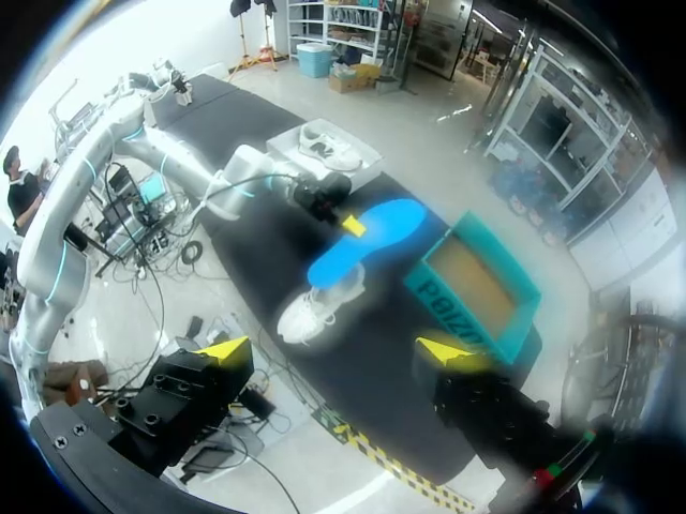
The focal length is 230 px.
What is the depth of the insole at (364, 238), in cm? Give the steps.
Real size: about 25.3 cm
Endpoints: (308, 275), (419, 203)
Apparent size = sqrt((419 - 308)^2 + (275 - 203)^2) = 132 px
Depth = focal length * real size / apparent size = 230 * 25.3 / 132 = 44.1 cm
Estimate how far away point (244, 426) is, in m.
0.880
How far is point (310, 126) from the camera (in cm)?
83.6
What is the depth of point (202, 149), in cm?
92.1
